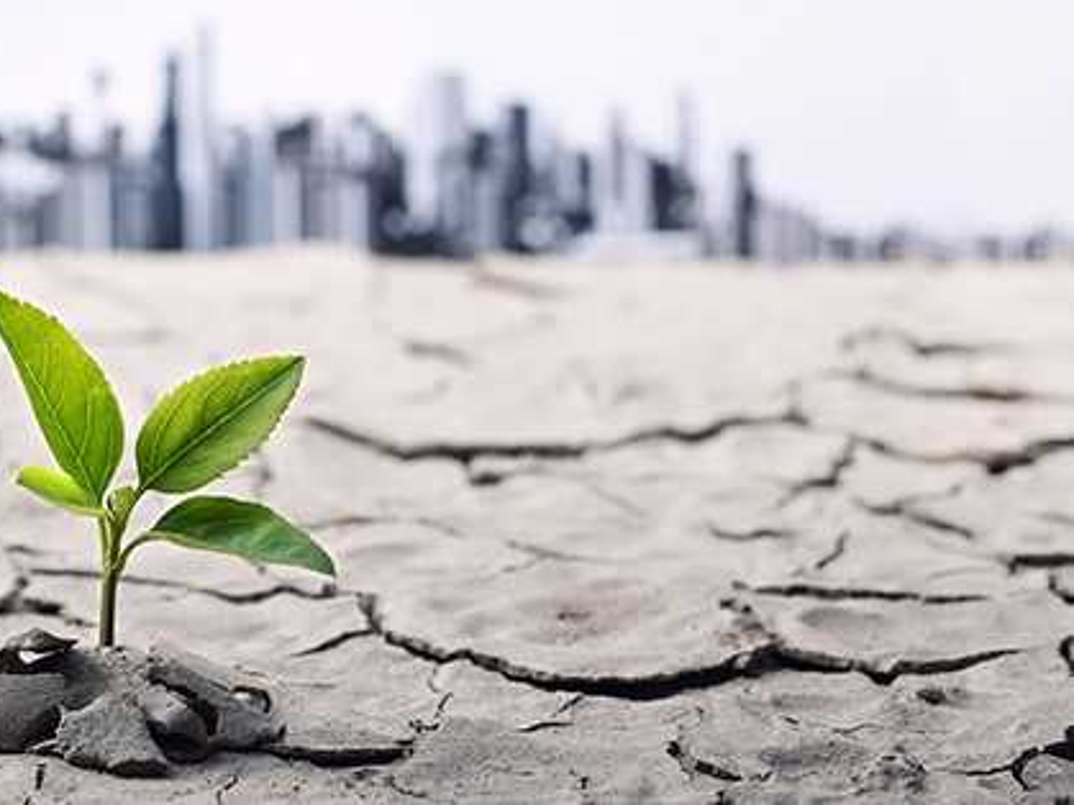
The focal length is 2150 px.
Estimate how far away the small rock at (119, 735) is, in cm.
46.9
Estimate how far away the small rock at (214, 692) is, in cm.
49.1
